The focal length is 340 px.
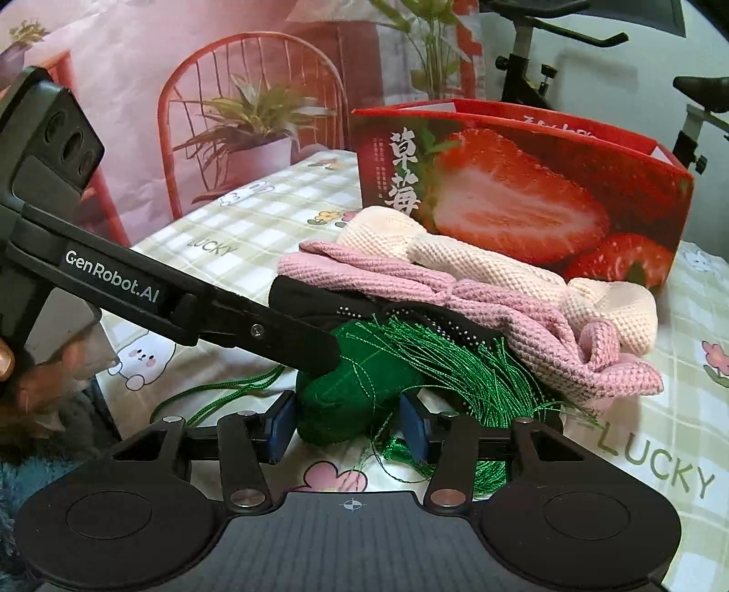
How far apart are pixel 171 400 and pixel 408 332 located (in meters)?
0.164

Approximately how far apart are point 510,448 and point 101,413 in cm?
26.3

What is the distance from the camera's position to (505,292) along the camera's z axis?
185 mm

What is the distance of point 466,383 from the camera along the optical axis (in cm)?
15.7

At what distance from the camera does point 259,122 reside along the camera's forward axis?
1.946 ft

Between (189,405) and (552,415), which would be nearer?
(552,415)

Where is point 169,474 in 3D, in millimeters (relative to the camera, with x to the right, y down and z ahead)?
(-38, 33, 59)

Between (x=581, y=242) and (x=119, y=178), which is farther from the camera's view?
(x=119, y=178)

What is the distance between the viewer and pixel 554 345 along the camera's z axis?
0.478 ft

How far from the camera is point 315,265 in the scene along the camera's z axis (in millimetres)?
247

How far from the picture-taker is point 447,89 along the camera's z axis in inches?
30.34

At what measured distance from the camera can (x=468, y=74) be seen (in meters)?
0.768

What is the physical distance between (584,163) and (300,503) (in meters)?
0.253

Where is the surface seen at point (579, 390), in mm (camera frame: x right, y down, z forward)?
(110, 34, 135)

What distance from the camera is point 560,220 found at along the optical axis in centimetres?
21.5

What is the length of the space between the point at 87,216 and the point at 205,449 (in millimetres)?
660

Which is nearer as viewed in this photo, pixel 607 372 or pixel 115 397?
pixel 607 372
